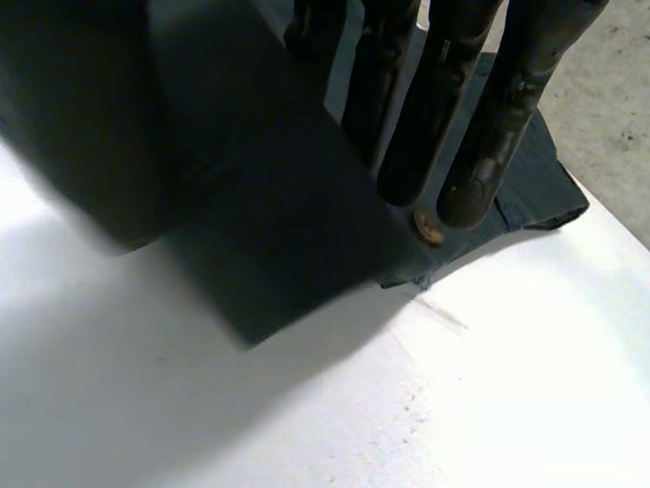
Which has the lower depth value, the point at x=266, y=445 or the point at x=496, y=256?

Looks like the point at x=266, y=445.

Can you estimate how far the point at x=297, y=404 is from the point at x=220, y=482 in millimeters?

About 34 mm apart.

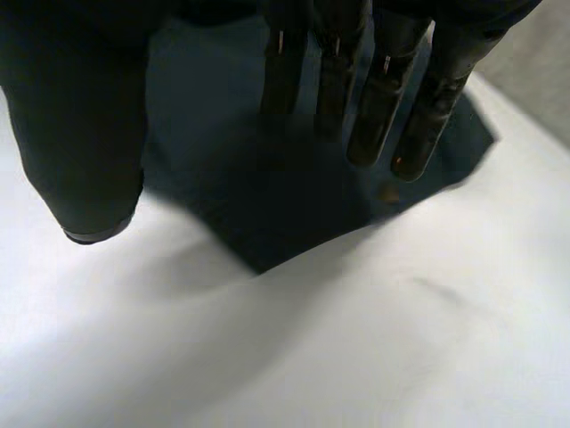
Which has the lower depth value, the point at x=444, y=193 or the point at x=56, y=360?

Looks like the point at x=56, y=360.

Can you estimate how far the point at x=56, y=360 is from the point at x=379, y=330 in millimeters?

About 151 mm apart.

